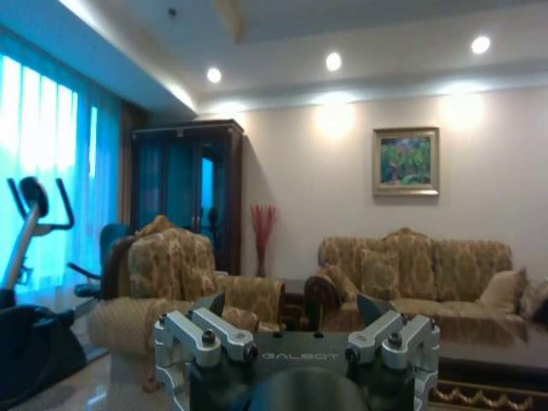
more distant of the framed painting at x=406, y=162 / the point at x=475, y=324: the framed painting at x=406, y=162
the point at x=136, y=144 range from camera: 4.01 metres
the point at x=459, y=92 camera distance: 3.47 metres
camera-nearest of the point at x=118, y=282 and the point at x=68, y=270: the point at x=118, y=282
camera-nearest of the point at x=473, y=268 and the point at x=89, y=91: the point at x=473, y=268
